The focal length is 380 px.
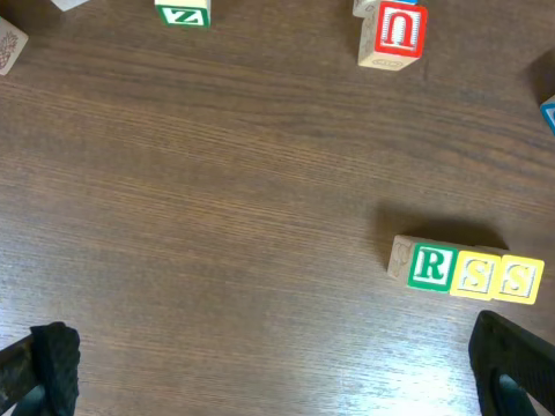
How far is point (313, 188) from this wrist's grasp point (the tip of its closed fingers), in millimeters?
176

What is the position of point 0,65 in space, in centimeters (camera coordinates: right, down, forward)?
(-16.8, -8.7, 22.0)

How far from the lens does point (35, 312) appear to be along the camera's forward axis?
0.248 metres

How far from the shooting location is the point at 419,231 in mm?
274

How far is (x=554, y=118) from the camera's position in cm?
27.1

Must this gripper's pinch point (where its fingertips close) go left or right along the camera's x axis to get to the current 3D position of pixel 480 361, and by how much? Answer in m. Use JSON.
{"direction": "right", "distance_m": 0.051}

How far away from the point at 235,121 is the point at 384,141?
104mm

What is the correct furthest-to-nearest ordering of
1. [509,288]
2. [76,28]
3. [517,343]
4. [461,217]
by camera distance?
[461,217], [509,288], [76,28], [517,343]

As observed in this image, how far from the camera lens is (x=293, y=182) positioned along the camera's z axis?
0.260 meters

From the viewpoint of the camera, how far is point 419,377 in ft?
0.941

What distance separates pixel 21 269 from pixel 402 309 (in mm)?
269

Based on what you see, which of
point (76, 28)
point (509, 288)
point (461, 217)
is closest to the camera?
point (76, 28)

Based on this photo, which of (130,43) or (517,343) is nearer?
(517,343)

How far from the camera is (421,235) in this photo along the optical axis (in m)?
0.275

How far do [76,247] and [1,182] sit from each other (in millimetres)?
64

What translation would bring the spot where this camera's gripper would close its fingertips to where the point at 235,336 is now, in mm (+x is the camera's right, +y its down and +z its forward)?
(-26, 58, 171)

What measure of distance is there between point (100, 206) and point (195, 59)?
0.381ft

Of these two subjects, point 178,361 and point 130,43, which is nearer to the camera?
point 130,43

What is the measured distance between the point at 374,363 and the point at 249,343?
95 mm

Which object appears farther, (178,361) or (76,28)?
(178,361)

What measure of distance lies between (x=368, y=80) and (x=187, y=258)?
174 millimetres

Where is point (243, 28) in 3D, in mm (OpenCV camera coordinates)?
(-23, -118, 245)

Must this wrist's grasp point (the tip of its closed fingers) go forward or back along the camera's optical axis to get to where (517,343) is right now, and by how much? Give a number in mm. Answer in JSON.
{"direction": "back", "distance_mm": 20}

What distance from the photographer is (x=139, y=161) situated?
24.6 cm

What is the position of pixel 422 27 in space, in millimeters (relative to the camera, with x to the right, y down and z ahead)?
(87, -109, 229)

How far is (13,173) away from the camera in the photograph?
0.237 m

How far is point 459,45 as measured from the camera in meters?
0.265
